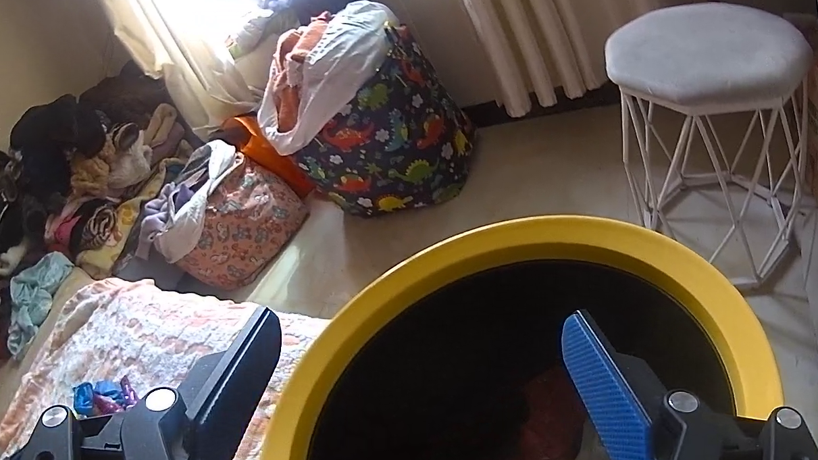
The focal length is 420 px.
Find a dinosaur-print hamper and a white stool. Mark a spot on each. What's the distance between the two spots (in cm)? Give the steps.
Dinosaur-print hamper: pixel (396, 149), depth ≈ 111.9 cm
White stool: pixel (696, 61), depth ≈ 44.9 cm
Gap in the image plane ≈ 44.6 cm
Depth gap = 111.9 − 44.9 = 67.0 cm
Straight-line distance = √(gap in the image plane² + depth gap²) = √(44.6² + 67.0²) = 80.5 cm
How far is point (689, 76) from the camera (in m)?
0.434
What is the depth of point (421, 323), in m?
0.278
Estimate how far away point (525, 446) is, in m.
0.320
